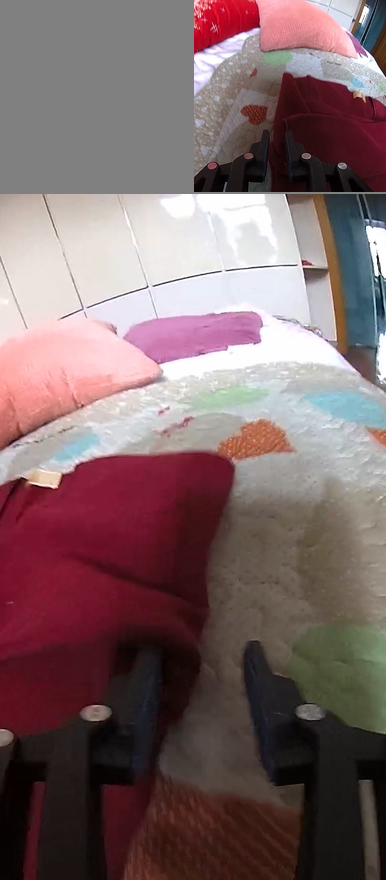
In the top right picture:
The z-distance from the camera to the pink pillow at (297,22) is 31.6 centimeters.
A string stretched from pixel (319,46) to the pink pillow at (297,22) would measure 12.0 centimeters.
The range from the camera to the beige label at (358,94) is 27.8 centimeters.
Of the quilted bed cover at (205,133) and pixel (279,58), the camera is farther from pixel (279,58).
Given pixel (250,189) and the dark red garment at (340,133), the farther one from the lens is the dark red garment at (340,133).
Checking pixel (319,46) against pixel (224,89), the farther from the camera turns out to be pixel (319,46).
